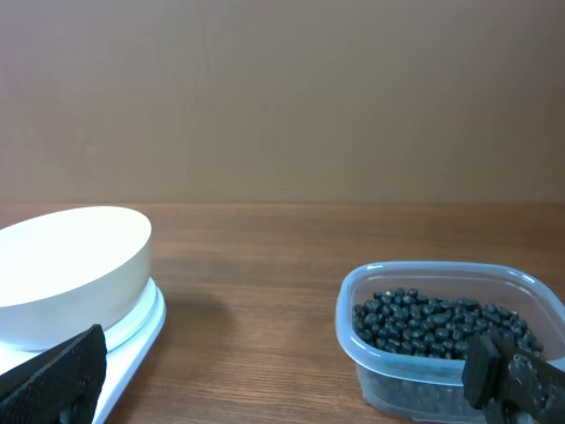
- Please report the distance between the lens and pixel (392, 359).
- approximately 238 millimetres
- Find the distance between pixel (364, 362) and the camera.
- approximately 246 millimetres
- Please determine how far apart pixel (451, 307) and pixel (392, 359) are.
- approximately 96 millimetres
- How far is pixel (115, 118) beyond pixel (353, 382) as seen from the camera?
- approximately 324 millimetres
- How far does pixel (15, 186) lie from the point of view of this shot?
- approximately 733 millimetres
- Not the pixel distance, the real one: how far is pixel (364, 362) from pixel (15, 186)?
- approximately 757 millimetres
